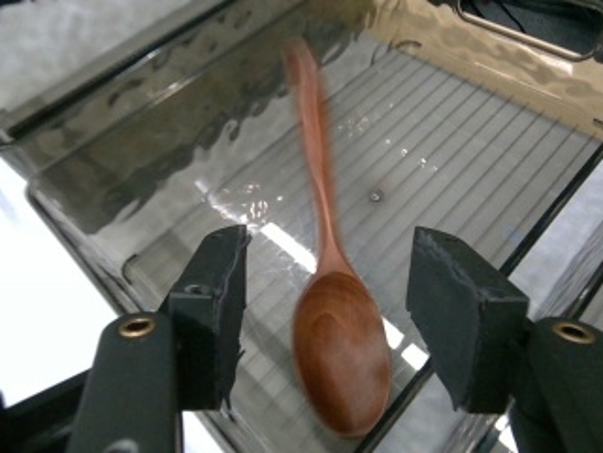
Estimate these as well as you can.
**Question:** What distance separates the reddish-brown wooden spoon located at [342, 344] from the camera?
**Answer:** 0.170 m

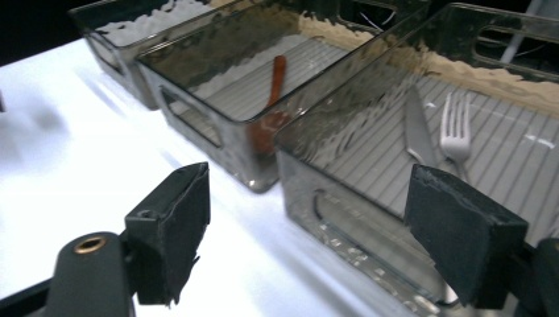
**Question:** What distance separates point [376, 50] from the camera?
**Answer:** 0.247 m

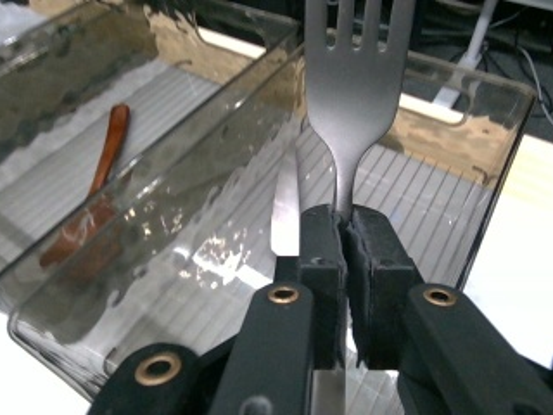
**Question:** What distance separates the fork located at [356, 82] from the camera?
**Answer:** 0.092 m

